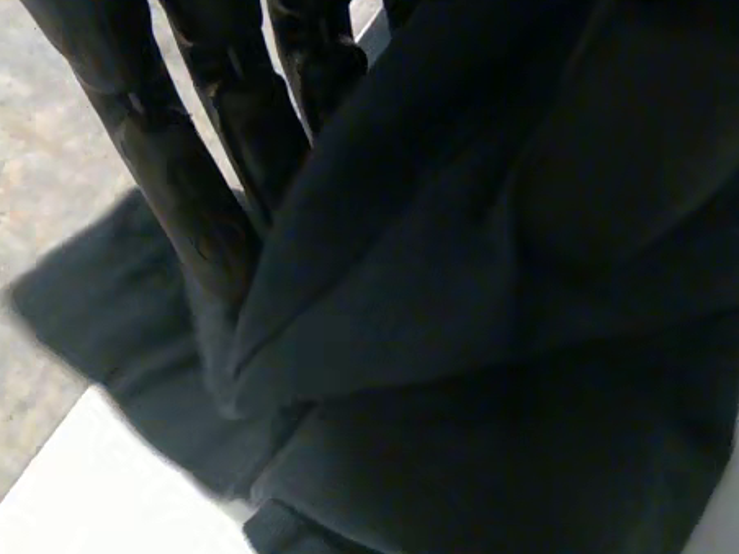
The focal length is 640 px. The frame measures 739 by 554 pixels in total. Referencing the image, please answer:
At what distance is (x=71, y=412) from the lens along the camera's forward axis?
0.491m

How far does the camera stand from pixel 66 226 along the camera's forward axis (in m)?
0.501

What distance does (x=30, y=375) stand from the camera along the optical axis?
48.5 cm

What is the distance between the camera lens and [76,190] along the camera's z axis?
50.6cm

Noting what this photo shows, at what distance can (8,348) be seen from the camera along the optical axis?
479 mm

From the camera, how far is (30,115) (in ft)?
1.611

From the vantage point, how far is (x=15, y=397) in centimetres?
47.9
